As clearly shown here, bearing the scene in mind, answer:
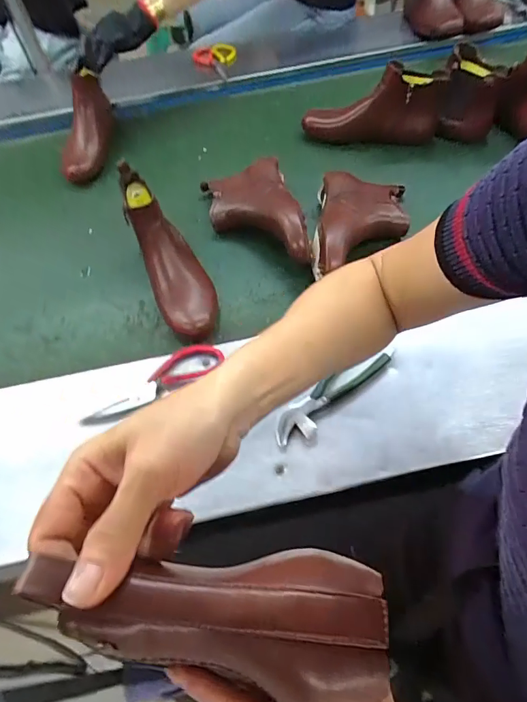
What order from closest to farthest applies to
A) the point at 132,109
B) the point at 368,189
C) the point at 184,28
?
the point at 368,189
the point at 132,109
the point at 184,28

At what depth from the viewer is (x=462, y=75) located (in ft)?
2.463

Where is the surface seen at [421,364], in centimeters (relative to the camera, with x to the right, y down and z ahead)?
(20.7, 1.7, 55.4)

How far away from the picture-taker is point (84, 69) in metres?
0.893

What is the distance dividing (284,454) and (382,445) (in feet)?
0.387

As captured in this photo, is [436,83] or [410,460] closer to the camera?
[410,460]

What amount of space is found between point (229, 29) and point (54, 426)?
1.074 meters

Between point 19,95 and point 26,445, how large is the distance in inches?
41.54

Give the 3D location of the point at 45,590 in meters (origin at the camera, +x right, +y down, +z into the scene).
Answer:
(-0.089, 0.098, 0.174)

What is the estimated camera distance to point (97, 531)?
0.184 metres

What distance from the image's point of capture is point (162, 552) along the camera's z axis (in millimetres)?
205

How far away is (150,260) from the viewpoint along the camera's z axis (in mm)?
644

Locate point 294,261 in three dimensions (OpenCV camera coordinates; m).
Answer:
(0.053, -0.152, 0.719)

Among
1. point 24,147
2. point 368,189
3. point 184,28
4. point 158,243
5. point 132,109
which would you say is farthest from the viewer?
point 184,28

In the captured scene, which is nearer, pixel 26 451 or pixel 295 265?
pixel 26 451

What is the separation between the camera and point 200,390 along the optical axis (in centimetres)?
23.9

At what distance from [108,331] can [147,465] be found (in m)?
0.518

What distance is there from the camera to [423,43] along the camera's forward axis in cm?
98.3

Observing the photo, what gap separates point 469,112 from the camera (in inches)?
32.52

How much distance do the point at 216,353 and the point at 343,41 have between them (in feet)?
2.926

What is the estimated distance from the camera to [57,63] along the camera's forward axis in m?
1.342

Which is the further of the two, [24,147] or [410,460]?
[24,147]

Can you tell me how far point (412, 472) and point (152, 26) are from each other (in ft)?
3.234
